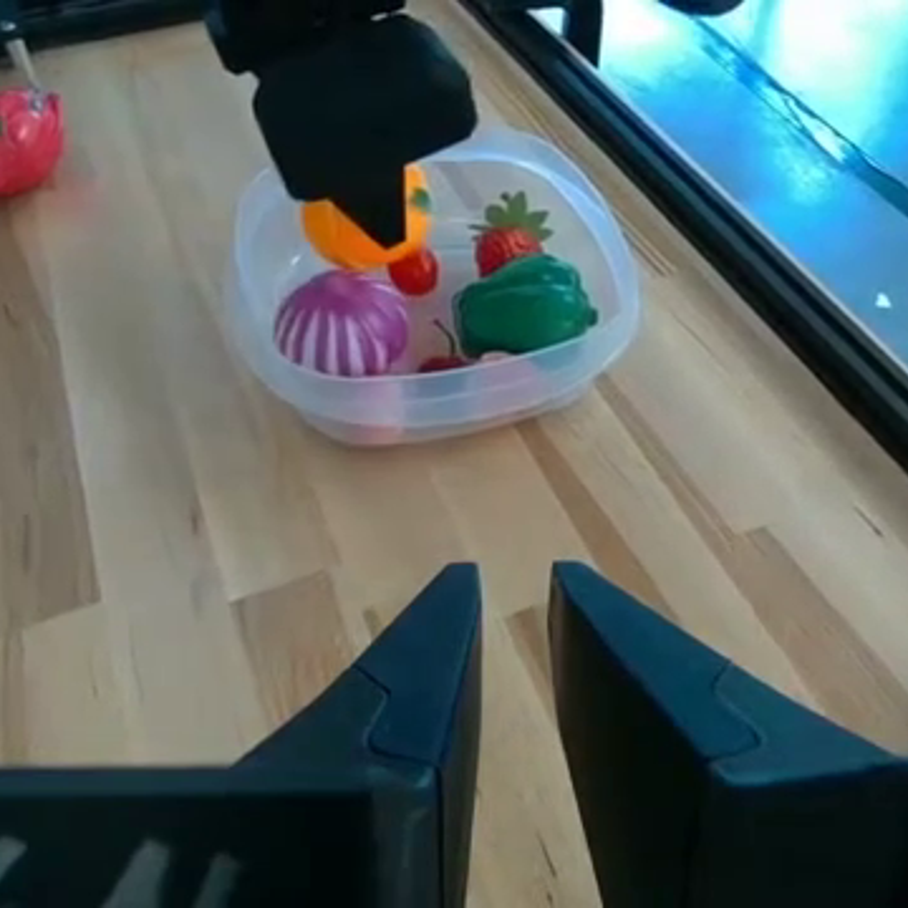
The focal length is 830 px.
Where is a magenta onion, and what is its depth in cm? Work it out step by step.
Position in the image: (344, 314)
Opposite edges: (276, 322), (407, 322)
Apparent span = 407 - 276 = 131 px
Real span: about 5.6 cm
Depth = focal length * real span / apparent span = 830 * 5.6 / 131 = 35.5 cm
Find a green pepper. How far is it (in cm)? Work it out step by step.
Position in the image: (523, 311)
Opposite edges: (457, 328), (582, 286)
Apparent span = sqrt((582 - 457)^2 + (328 - 286)^2) = 132 px
Real span: about 5.6 cm
Depth = focal length * real span / apparent span = 830 * 5.6 / 132 = 35.2 cm
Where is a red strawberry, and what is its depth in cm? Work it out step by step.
Position in the image: (513, 235)
Opposite edges: (474, 244), (545, 212)
Apparent span = sqrt((545 - 474)^2 + (244 - 212)^2) = 78 px
Real span: about 3.7 cm
Depth = focal length * real span / apparent span = 830 * 3.7 / 78 = 39.4 cm
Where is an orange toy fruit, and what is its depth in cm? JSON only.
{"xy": [361, 253], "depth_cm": 33.3}
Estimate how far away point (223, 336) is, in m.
0.390
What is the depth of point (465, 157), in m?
0.406
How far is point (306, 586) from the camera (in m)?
0.309
